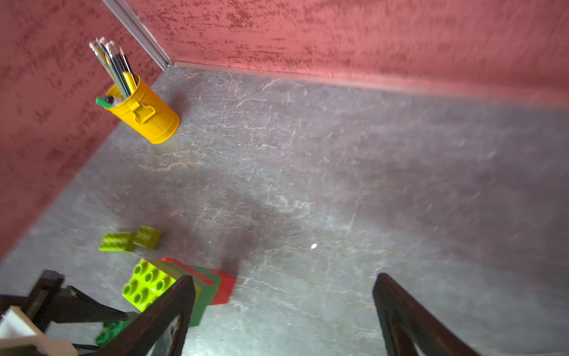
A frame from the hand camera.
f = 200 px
- fingertips to the square lime brick @ <147, 238> under 20 cm?
- Nope
